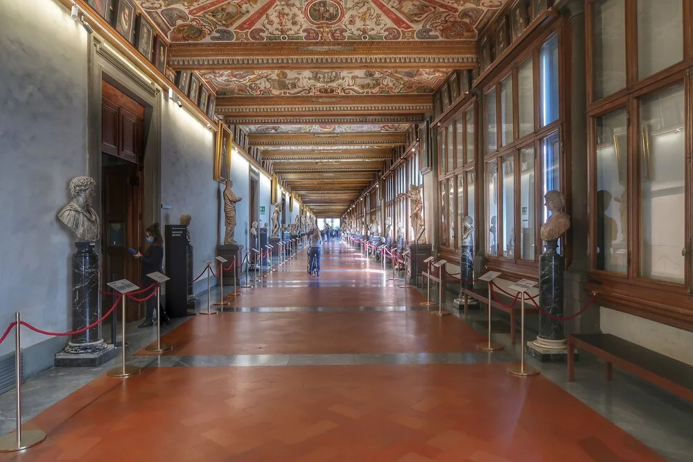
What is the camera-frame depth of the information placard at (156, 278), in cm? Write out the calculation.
Edge pixels: (146, 275), (170, 278)
Real span parallel to the image plane: about 32.5 cm
Apparent span = sqrt((170 - 146)^2 + (278 - 275)^2) = 24 px
Focal length: about 440 px
Depth = focal length * real span / apparent span = 440 * 32.5 / 24 = 595.8 cm
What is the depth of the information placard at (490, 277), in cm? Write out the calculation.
Edge pixels: (477, 278), (501, 273)
Real span parallel to the image plane: about 32.7 cm
Apparent span = sqrt((501 - 477)^2 + (278 - 273)^2) = 25 px
Depth = focal length * real span / apparent span = 440 * 32.7 / 25 = 575.5 cm
